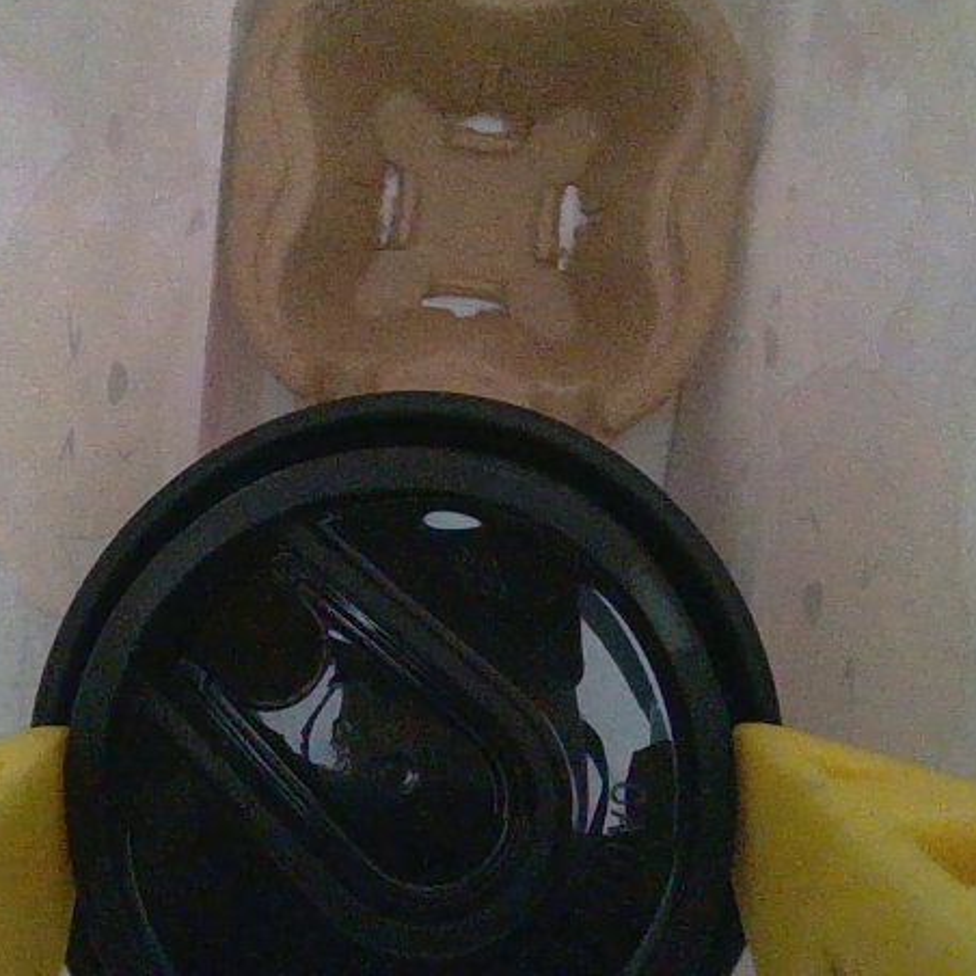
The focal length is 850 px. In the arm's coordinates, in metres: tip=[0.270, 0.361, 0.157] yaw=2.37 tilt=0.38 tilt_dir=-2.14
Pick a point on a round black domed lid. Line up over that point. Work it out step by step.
Round black domed lid: at (396, 674)
Where the gripper would land: (407, 768)
Gap right in the picture ~ -0.001 m
Gap up in the picture ~ 0.011 m
Picture right, in the arm's axes = (cos(yaw), sin(yaw)) = (cos(2.37), sin(2.37)) = (-0.717, 0.697)
Picture up, in the arm's axes = (-sin(yaw), cos(yaw)) = (-0.697, -0.717)
Move = gap right * picture right + gap up * picture up = -0.001 * (-0.717, 0.697) + 0.011 * (-0.697, -0.717) = (-0.007, -0.009) m
Goal = tip + move = (0.270, 0.361) + (-0.007, -0.009) = (0.263, 0.352) m
Distance to move = sqrt((-0.007)**2 + (-0.009)**2) = 0.011 m
Already lined up (within 0.02 m)? 0.011 < 0.02, so yes
